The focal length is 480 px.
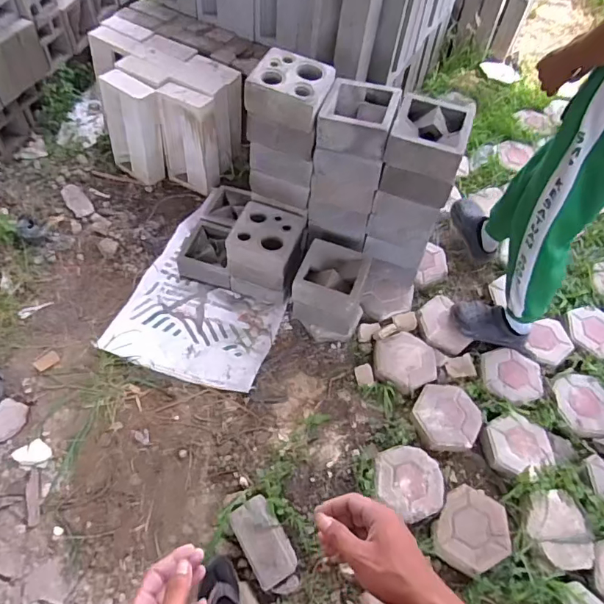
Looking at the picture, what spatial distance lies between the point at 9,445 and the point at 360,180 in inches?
51.64

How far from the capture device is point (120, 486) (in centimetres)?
139.3

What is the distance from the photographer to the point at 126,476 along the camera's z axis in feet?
4.60

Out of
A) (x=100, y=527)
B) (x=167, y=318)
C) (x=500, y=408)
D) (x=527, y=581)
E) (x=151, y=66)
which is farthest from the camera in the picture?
(x=151, y=66)

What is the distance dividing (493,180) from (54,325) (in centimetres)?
177.3

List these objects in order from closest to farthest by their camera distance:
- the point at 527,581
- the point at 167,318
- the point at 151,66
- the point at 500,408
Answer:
the point at 527,581, the point at 500,408, the point at 167,318, the point at 151,66

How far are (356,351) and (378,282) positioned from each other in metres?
0.27

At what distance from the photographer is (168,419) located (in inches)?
57.95

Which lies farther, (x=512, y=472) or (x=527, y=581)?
(x=512, y=472)

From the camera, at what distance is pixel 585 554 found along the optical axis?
1.30 meters

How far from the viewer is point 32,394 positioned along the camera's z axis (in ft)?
4.90

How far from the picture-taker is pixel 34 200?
1895mm

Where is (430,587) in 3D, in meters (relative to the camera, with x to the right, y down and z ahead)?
(0.112, 0.249, 0.418)

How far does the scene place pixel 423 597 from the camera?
41.4 centimetres

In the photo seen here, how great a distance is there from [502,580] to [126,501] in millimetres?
1039

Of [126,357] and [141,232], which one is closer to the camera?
[126,357]

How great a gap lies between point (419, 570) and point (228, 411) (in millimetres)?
1131

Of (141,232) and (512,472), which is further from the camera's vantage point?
(141,232)

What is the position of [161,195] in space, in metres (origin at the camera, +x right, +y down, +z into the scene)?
(-0.590, -0.445, 2.012)

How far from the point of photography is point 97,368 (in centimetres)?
153.4

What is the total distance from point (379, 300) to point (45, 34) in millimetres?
1771

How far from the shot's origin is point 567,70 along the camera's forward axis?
1.03 meters

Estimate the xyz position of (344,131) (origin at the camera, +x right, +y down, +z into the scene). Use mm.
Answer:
(118, -470, 1320)
